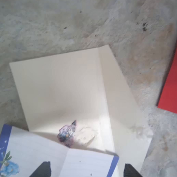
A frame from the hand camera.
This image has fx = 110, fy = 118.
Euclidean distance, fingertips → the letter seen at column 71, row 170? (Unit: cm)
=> About 8.2 cm
